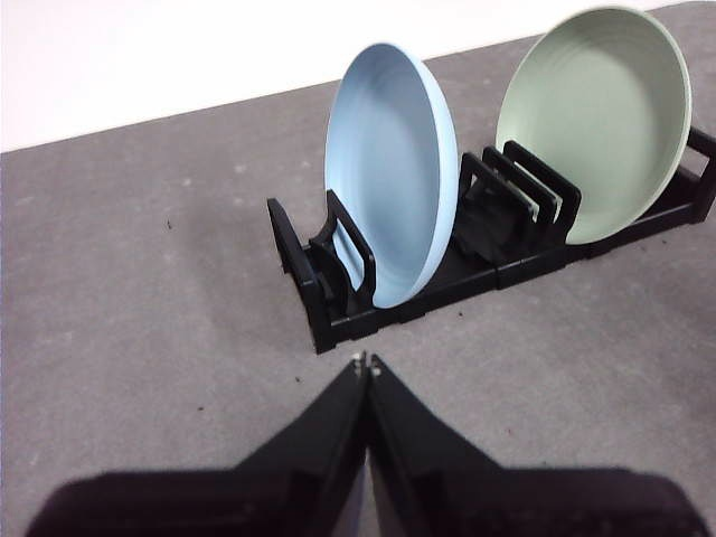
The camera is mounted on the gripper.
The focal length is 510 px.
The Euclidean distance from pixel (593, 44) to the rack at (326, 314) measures thirty-three centimetres.
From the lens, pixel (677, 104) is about thirty-eight centimetres away.
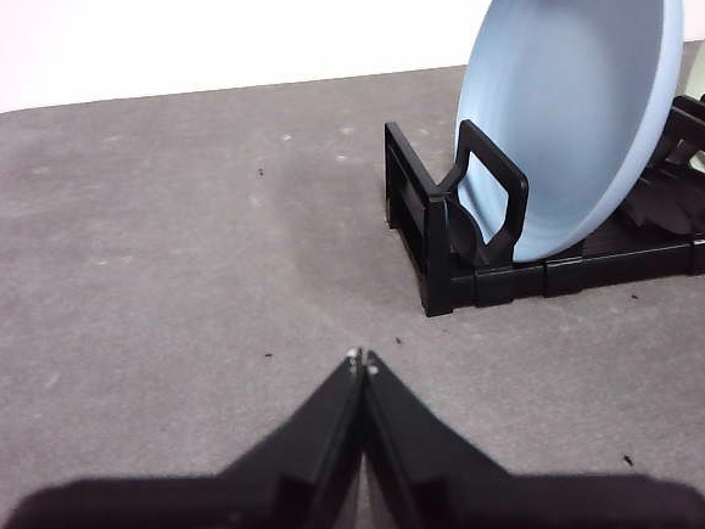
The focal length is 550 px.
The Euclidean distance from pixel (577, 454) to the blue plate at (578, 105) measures nineteen centimetres.
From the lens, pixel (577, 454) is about twenty-four centimetres away.
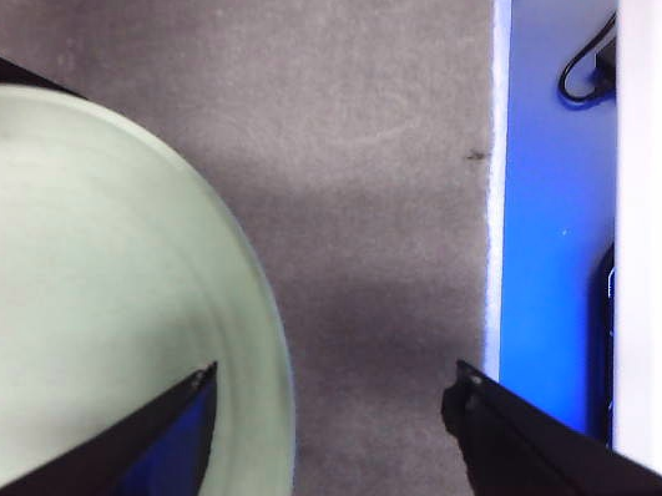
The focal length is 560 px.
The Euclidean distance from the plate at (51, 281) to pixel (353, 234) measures sixteen centimetres.
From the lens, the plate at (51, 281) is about fifteen centimetres away.
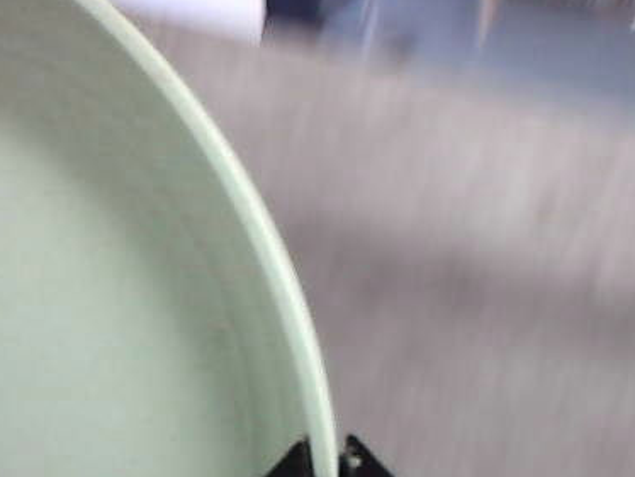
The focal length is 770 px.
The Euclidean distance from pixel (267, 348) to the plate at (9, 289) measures six centimetres.
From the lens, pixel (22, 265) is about sixteen centimetres away.
